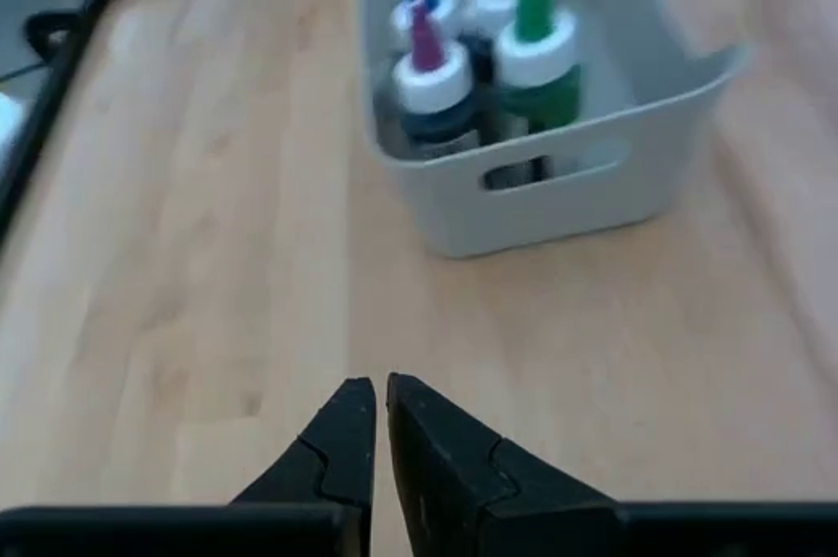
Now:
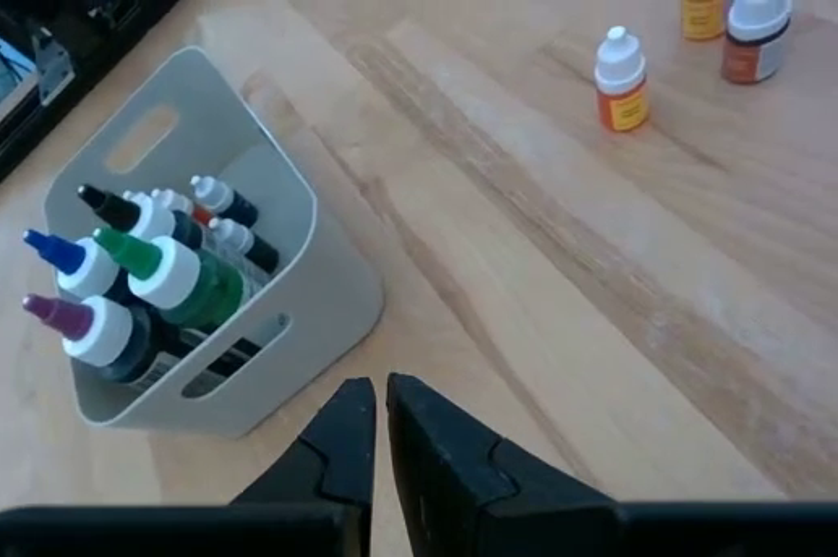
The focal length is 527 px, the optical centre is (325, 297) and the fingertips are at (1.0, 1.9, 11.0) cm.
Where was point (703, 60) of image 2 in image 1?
out of view
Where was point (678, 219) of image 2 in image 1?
out of view
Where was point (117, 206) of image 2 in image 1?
out of view
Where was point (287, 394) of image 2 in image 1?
[530, 239]
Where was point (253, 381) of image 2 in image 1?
[526, 205]
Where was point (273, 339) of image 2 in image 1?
[579, 171]
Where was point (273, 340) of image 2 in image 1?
[578, 173]
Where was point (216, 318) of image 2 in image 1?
[548, 120]
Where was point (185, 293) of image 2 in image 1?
[546, 79]
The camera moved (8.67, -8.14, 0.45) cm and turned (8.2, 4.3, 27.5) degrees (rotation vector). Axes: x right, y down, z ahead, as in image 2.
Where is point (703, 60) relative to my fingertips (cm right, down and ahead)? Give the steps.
Match in image 1: out of view, so can't triangulate
Depth ≈ 23.5 cm
Right of the camera ≈ 17.1 cm
Down from the camera ≈ -10.7 cm
From the fingertips = (right, down, depth) - fingertips = (17.1, -10.7, 23.5) - (1.0, 1.9, 11.0) = (16.1, -12.6, 12.5) cm
Between the fingers? no
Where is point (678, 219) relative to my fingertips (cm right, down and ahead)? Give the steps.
Match in image 1: out of view, so can't triangulate
Depth ≈ 21.4 cm
Right of the camera ≈ 14.5 cm
Down from the camera ≈ -3.2 cm
From the fingertips = (right, down, depth) - fingertips = (14.5, -3.2, 21.4) - (1.0, 1.9, 11.0) = (13.5, -5.1, 10.4) cm
Between the fingers? no
